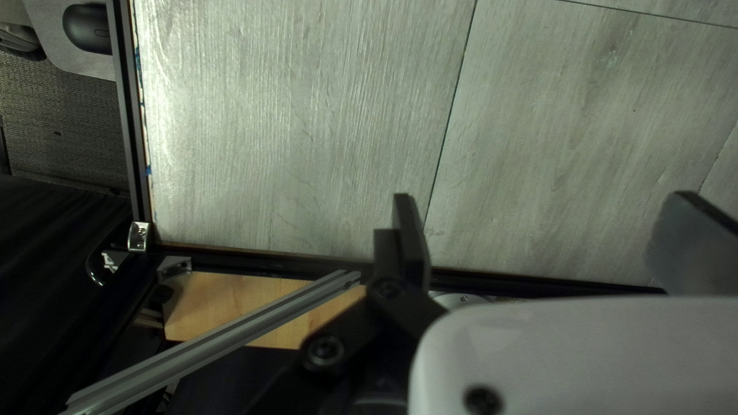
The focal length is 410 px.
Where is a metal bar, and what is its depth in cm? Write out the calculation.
Pixel: (183, 353)
Edge pixels: (206, 332), (218, 358)
Apparent size = sqrt((218 - 206)^2 + (358 - 332)^2) = 29 px
Physical size: about 2.5 cm
Distance from the camera = focal length * physical size / apparent size = 410 * 2.5 / 29 = 35.3 cm
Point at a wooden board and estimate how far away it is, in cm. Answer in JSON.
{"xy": [595, 111], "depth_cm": 42.7}
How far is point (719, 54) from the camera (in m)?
0.405
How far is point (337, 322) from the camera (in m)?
0.105
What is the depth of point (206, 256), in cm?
48.0
